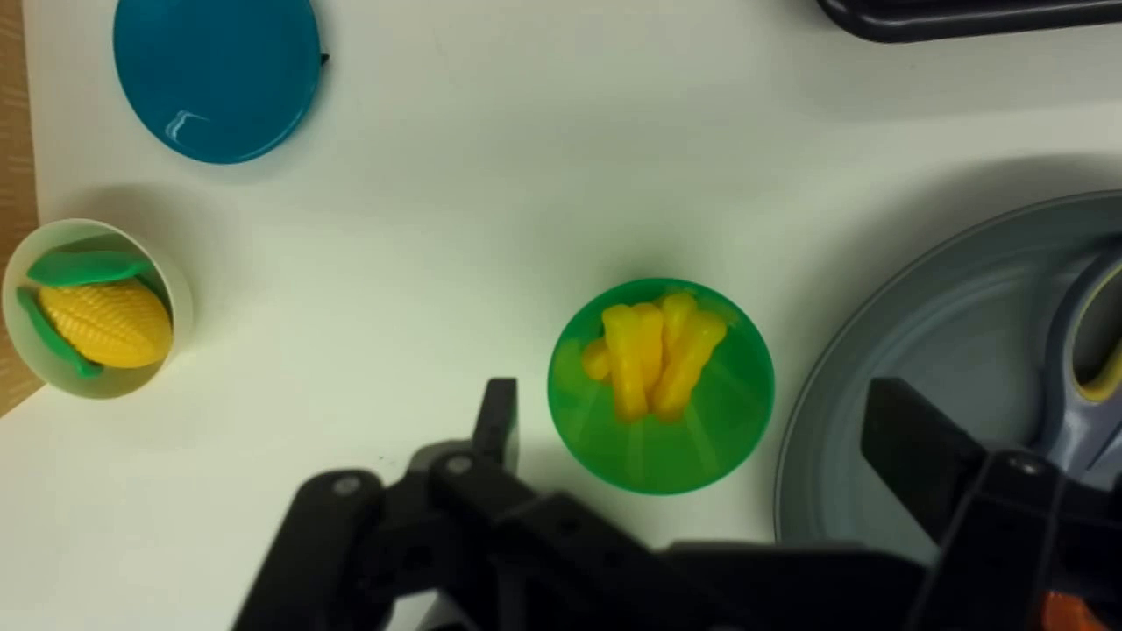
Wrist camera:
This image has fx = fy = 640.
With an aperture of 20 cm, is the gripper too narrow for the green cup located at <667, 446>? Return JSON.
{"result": false}
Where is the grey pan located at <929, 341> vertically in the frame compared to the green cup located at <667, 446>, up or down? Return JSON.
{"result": "up"}
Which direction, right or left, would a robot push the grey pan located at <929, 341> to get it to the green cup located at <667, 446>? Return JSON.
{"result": "left"}
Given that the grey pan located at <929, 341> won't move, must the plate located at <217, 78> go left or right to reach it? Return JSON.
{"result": "right"}
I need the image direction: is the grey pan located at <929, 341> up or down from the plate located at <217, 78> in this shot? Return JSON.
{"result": "down"}
